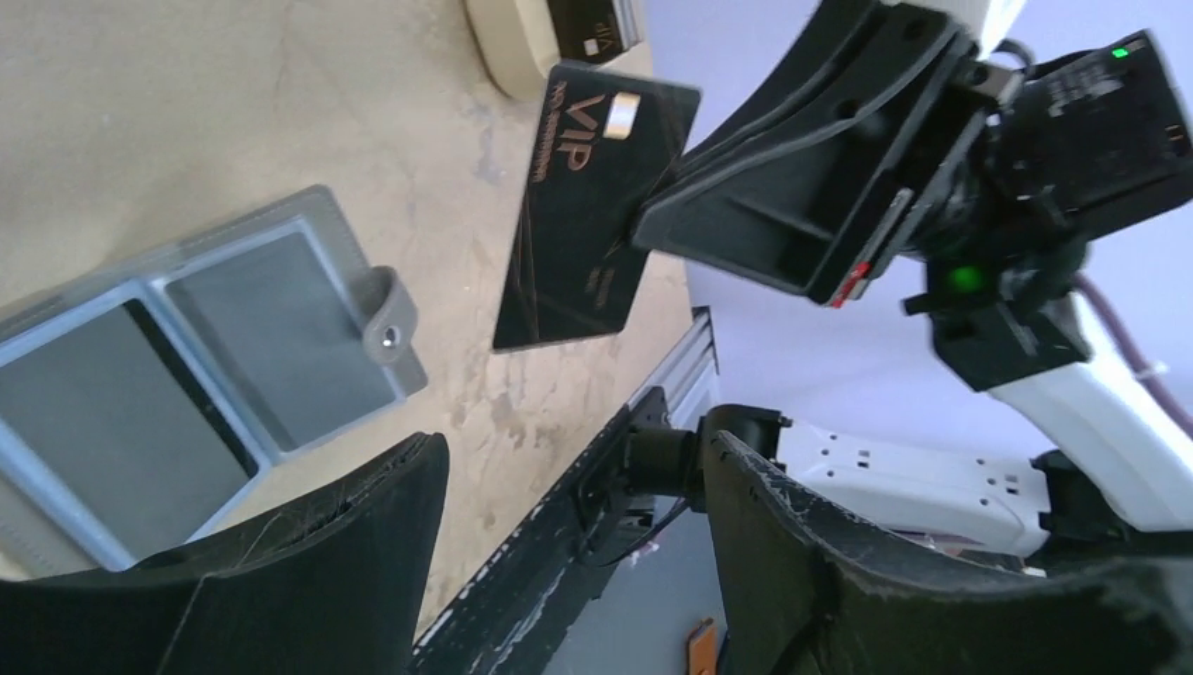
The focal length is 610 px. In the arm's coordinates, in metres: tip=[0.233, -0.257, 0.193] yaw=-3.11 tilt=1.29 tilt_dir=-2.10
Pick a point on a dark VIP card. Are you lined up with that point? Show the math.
Dark VIP card: at (615, 123)
Going straight down, the gripper lands at: (189, 432)
Gap right in the picture ~ 0.009 m
Gap up in the picture ~ 0.086 m
Picture right, in the arm's axes = (cos(yaw), sin(yaw)) = (cos(-3.11), sin(-3.11)) = (-1.000, -0.032)
Picture up, in the arm's axes = (-sin(yaw), cos(yaw)) = (0.032, -1.000)
Move = gap right * picture right + gap up * picture up = 0.009 * (-1.000, -0.032) + 0.086 * (0.032, -1.000) = (-0.006, -0.086) m
New position = tip + move = (0.233, -0.257) + (-0.006, -0.086) = (0.227, -0.343) m
Length of the move = sqrt((-0.006)**2 + (-0.086)**2) = 0.086 m
Lined up (within 0.02 m)? 0.086 >= 0.02, so no
